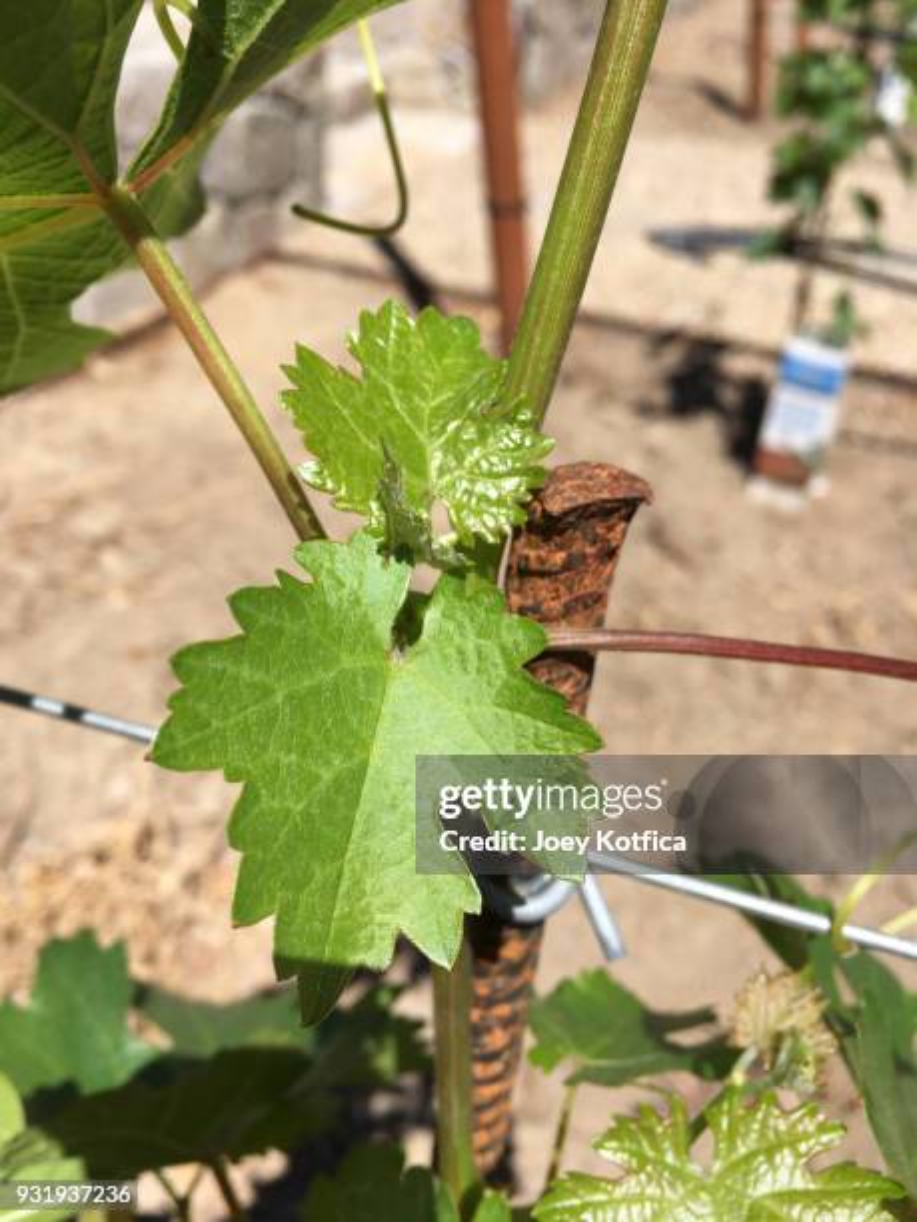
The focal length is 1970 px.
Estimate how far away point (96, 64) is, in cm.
28.3
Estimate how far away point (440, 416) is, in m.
0.30
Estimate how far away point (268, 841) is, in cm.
28.3
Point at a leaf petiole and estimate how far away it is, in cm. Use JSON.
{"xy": [210, 356], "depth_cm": 29.4}
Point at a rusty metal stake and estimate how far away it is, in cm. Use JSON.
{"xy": [548, 596], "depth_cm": 32.6}
